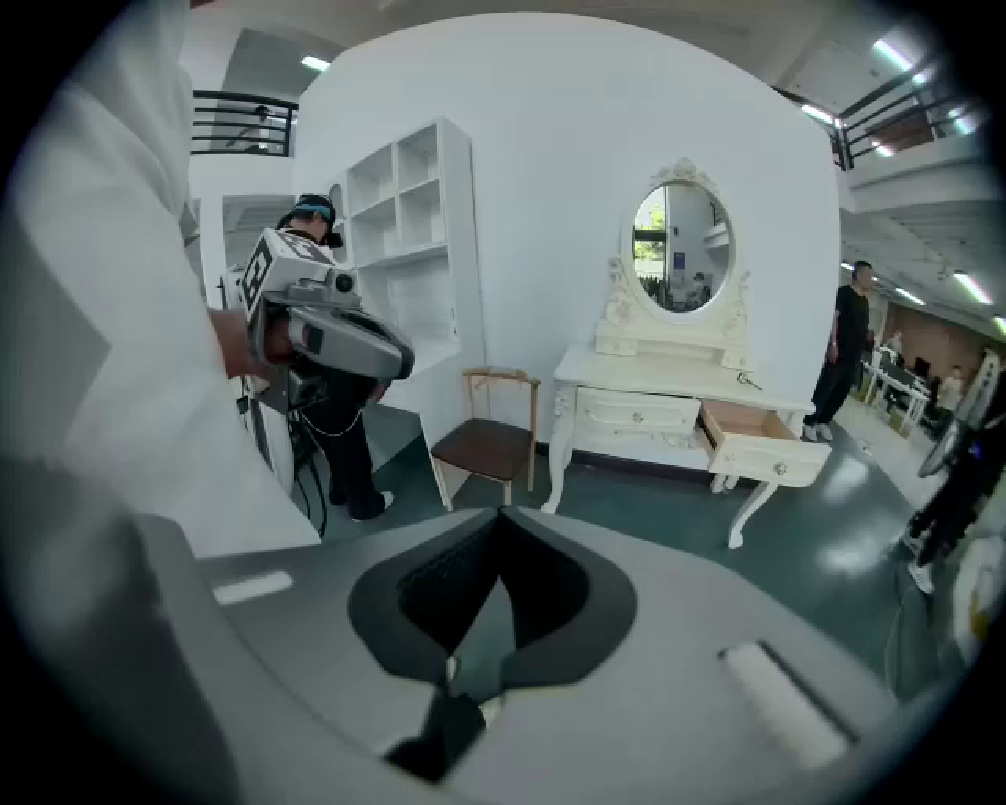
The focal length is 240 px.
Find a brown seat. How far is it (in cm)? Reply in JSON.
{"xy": [488, 448], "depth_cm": 107.3}
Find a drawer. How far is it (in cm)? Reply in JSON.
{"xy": [623, 412], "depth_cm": 74.7}
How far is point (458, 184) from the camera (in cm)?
96.2
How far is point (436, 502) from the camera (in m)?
1.305
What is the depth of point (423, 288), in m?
1.480
